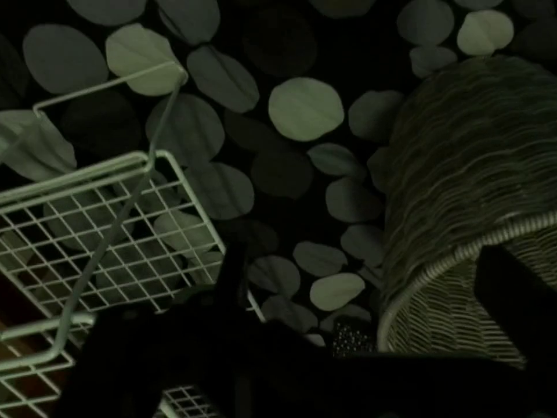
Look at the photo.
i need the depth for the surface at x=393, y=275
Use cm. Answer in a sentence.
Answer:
Measured from the camera, the surface at x=393, y=275 is 31.2 cm away.
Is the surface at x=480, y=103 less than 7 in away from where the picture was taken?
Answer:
No.
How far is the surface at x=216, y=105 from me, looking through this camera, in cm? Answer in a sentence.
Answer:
The depth of the surface at x=216, y=105 is 50.0 cm.
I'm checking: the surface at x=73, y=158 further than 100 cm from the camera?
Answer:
No.
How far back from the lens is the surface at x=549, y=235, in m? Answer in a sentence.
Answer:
The z-distance from the camera to the surface at x=549, y=235 is 0.496 m.
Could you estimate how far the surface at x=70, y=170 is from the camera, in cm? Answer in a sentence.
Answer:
Relative to the camera, the surface at x=70, y=170 sits at a depth of 57.5 cm.
